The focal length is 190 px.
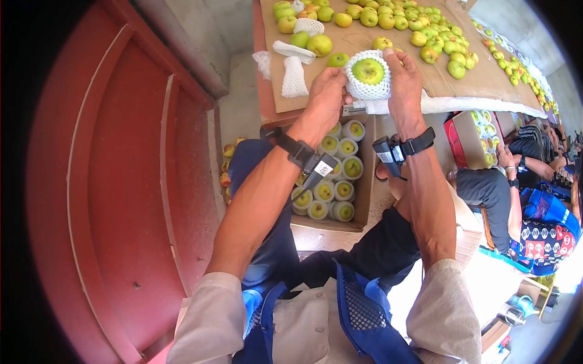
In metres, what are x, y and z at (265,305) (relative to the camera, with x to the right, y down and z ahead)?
(-0.060, 0.161, 0.215)

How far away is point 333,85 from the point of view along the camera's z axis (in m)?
0.27

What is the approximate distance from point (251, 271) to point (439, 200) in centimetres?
40.5

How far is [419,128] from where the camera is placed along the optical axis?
0.831ft

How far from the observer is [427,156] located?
0.26 metres

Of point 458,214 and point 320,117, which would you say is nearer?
point 320,117

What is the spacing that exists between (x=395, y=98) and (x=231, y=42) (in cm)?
104.2

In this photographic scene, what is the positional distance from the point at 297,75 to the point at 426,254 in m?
0.48

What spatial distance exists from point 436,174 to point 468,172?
1.291 feet

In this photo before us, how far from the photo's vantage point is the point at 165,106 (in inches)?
16.70

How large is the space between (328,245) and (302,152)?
1.978 ft

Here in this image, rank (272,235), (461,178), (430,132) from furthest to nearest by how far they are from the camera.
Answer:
(461,178) > (272,235) > (430,132)

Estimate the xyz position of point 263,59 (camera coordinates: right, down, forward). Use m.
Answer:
(-0.123, -0.344, 0.401)

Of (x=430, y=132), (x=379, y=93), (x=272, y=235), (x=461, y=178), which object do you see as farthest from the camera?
(x=461, y=178)

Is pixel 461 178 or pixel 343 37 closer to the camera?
pixel 343 37

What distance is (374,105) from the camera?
39.3cm

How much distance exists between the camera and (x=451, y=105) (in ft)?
1.35

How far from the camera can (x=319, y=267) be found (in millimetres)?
466

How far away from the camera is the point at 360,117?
0.67 metres

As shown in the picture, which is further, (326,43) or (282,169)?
(326,43)

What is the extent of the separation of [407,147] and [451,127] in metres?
0.82

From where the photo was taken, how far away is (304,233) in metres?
0.79

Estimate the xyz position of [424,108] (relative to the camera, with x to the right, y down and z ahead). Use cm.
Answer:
(32.4, -22.5, 41.5)
